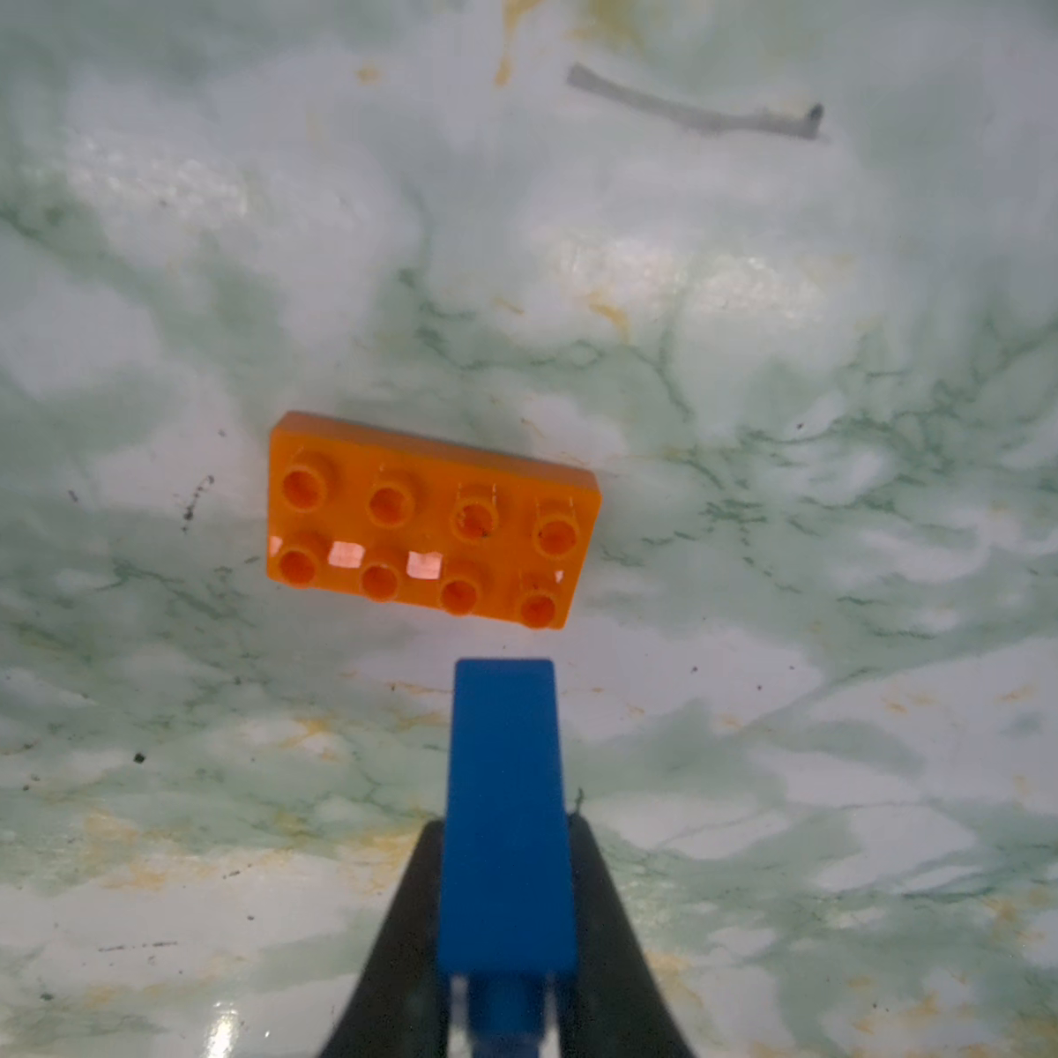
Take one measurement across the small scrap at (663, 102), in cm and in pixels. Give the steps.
Physical span ≈ 4.0 cm
Endpoints: (576, 88), (819, 128)
Apparent span = sqrt((819 - 576)^2 + (128 - 88)^2) = 246 px
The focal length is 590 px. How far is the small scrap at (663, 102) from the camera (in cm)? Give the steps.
Depth = focal length * physical span / apparent span = 590 * 4.0 / 246 = 9.6 cm
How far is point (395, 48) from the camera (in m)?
0.091
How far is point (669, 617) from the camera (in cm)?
13.8
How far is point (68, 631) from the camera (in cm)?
13.7
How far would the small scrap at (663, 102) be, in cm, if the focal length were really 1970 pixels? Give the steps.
Depth = focal length * physical span / apparent span = 1970 * 4.0 / 246 = 32.0 cm
